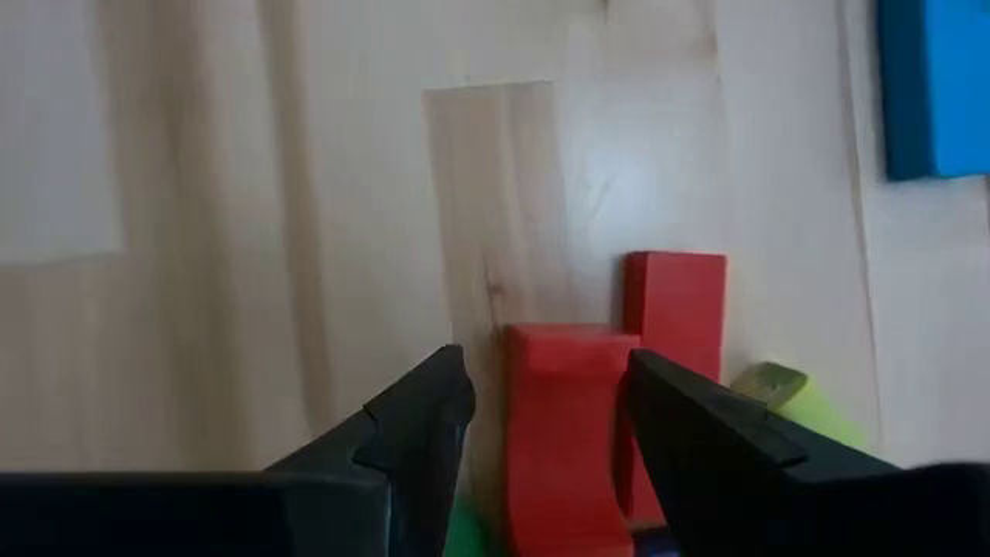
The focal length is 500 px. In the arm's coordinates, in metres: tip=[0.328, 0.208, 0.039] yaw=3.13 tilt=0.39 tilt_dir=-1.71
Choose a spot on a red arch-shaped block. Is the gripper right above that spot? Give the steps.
Red arch-shaped block: pixel (560, 421)
Where the gripper would land: (544, 360)
Gap right in the image ≈ 0.004 m
Gap up in the image ≈ -0.016 m
Image right, in the arm's axes = (cos(yaw), sin(yaw)) = (cos(3.13), sin(3.13)) = (-1.000, 0.012)
Image up, in the arm's axes = (-sin(yaw), cos(yaw)) = (-0.012, -1.000)
Move = gap right · image right + gap up · image up = 0.004 · (-1.000, 0.012) + (-0.016) · (-0.012, -1.000) = (-0.004, 0.016) m
Target = tip + move = (0.328, 0.208) + (-0.004, 0.016) = (0.324, 0.224) m
Length of the move = √((-0.004)² + 0.016²) = 0.016 m
Lined up (within 0.02 m)? 0.016 < 0.02, so yes
